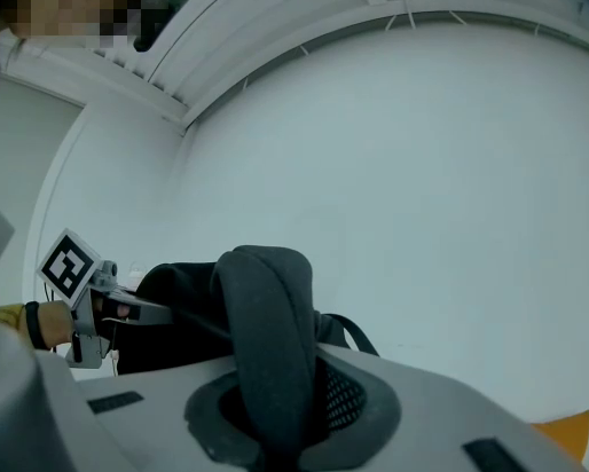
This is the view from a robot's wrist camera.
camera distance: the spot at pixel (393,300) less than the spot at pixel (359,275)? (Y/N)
Y
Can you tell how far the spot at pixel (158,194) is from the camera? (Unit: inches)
The distance between the camera and the spot at pixel (158,194) comes out to 49.3 inches.
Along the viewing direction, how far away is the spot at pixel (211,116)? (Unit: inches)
The distance between the camera and the spot at pixel (211,116) comes out to 51.5 inches.
